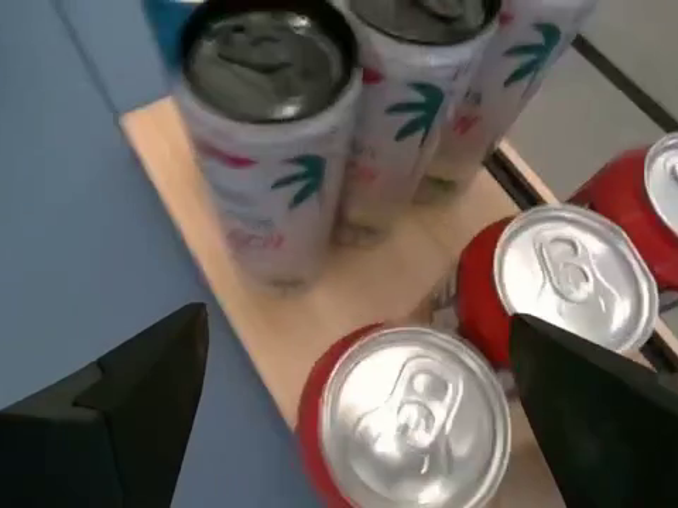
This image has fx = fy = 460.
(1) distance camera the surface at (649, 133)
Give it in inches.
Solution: 57.6
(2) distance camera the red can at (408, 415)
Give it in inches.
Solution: 5.2
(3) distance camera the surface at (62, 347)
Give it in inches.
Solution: 11.0
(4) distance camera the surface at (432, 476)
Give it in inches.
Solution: 5.0
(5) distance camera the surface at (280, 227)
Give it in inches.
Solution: 7.0
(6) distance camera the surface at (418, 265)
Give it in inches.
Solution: 10.9
